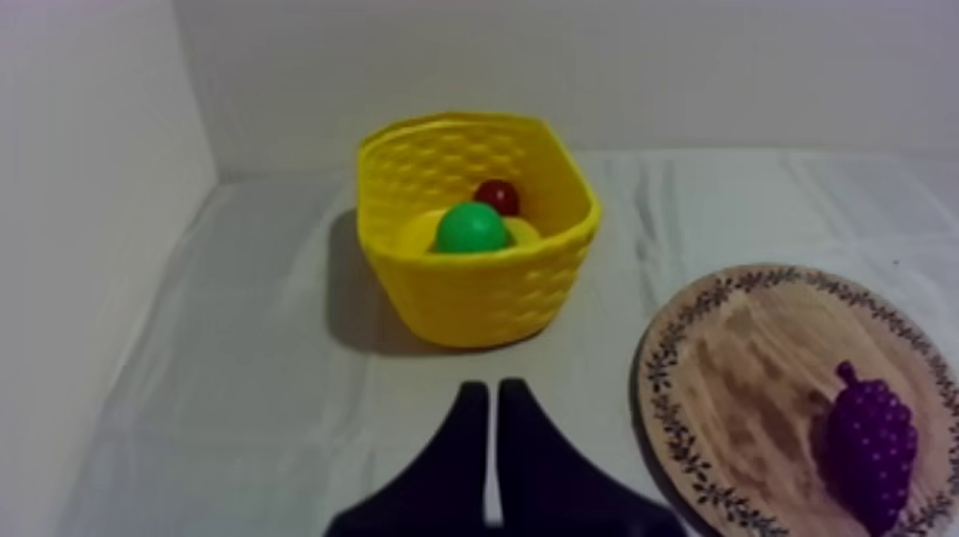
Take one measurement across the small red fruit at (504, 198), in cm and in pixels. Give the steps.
Actual size ≈ 4.5 cm
Opposite edges: (481, 186), (519, 206)
Size in the image = sqrt((519 - 481)^2 + (206 - 186)^2) = 43 px
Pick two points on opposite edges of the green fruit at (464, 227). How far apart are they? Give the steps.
Actual size ≈ 6.1 cm
Opposite edges: (438, 227), (504, 227)
Size in the image = 504 - 438 = 66 px
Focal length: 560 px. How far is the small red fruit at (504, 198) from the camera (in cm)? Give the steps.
Distance = focal length * actual size / size in the image = 560 * 4.5 / 43 = 58.6 cm
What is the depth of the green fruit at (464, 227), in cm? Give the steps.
Distance = focal length * actual size / size in the image = 560 * 6.1 / 66 = 51.8 cm
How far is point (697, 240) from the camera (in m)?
0.565
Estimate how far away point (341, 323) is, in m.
0.506
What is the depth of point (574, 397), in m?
0.430
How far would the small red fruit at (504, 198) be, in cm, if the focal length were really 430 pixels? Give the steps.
Distance = focal length * actual size / size in the image = 430 * 4.5 / 43 = 45.0 cm
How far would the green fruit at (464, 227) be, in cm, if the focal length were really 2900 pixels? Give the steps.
Distance = focal length * actual size / size in the image = 2900 * 6.1 / 66 = 268.0 cm
